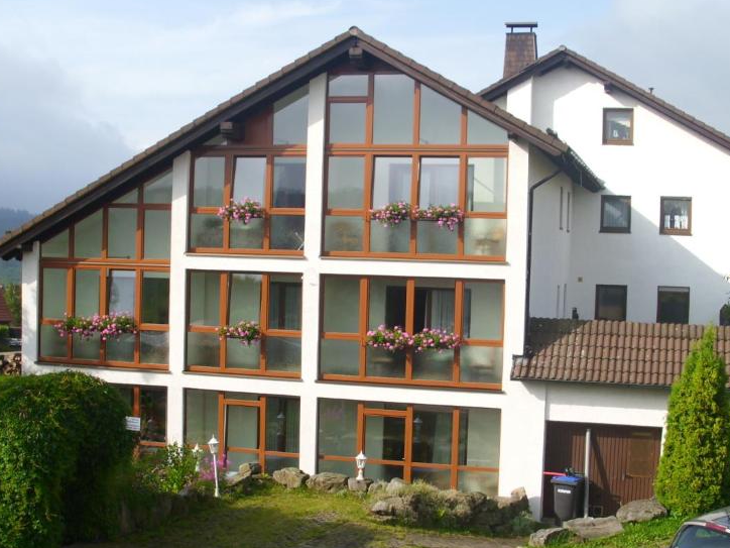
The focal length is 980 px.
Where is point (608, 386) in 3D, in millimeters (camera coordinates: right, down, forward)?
(4831, 2219, 19238)

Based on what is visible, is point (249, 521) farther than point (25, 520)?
Yes

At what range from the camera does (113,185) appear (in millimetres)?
21877

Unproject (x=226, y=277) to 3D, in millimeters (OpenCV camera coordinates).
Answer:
(-3086, 70, 21765)

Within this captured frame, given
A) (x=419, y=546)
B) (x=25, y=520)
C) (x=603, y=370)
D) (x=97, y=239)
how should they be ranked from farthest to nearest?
(x=97, y=239)
(x=603, y=370)
(x=419, y=546)
(x=25, y=520)

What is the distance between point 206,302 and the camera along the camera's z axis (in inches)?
876

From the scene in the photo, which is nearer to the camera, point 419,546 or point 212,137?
point 419,546

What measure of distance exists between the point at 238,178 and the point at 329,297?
3.34 meters

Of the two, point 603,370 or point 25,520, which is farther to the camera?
point 603,370

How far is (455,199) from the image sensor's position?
67.1 feet

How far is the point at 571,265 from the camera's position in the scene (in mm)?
28856

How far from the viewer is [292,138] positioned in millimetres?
21396

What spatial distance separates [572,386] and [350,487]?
4910mm

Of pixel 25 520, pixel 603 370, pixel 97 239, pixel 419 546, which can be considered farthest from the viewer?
pixel 97 239

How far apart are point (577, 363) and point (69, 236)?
12.0 m

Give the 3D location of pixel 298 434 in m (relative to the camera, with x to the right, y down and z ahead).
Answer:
(-1.46, 3.55, 21.48)

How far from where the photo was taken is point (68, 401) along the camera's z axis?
13.6 meters

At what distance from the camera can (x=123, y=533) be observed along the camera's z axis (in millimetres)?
15451

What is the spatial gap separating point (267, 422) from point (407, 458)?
3325mm

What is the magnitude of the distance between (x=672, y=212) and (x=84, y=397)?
65.0 feet

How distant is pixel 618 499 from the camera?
63.3 ft

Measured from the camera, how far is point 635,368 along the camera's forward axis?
19170mm

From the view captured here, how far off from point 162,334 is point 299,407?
3637 mm
